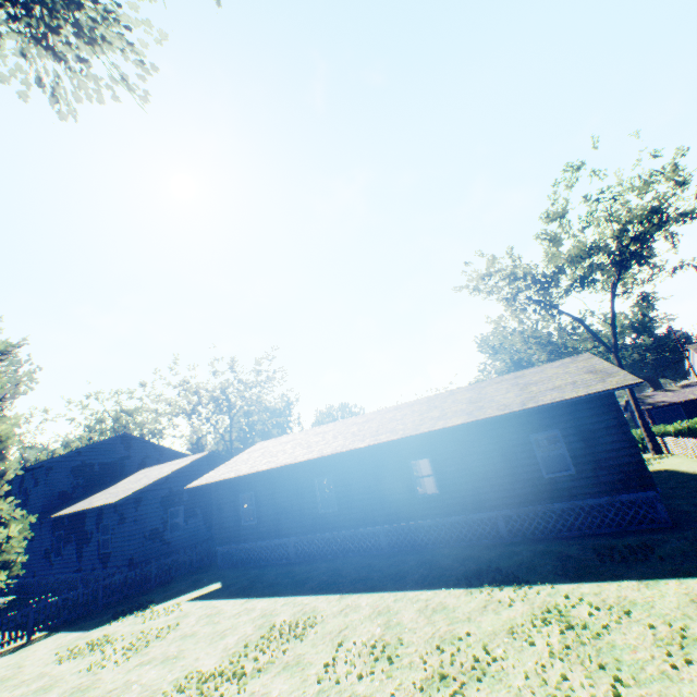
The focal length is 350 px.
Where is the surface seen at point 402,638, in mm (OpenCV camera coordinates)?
(1189, 6399, 7684)

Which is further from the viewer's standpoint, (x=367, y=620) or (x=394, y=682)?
(x=367, y=620)

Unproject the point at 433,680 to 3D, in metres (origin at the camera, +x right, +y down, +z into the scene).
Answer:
(1.48, 5.74, 6.03)

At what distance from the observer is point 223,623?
1082 cm

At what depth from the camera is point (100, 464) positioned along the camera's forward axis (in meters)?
27.6

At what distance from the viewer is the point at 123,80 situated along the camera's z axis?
49.7 ft

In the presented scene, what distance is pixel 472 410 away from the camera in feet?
47.9

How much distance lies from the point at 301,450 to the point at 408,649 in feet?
39.0

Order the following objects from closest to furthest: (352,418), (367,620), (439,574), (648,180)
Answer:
(367,620) < (439,574) < (352,418) < (648,180)

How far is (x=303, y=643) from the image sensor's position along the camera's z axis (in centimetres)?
845

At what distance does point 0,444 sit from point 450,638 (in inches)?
853

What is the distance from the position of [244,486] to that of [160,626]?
775 centimetres

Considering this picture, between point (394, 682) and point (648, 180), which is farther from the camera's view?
point (648, 180)

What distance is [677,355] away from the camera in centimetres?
7700

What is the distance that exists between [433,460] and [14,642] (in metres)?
17.4

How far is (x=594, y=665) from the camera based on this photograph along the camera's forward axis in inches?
221

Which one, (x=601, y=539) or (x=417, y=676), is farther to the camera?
(x=601, y=539)

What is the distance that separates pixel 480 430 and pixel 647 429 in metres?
23.0

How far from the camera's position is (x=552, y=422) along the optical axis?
517 inches

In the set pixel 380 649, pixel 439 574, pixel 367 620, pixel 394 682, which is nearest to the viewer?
pixel 394 682

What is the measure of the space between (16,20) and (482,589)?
2429cm

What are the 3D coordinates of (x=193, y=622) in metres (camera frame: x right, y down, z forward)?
(-5.11, 9.03, 11.48)

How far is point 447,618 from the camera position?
8.20 m
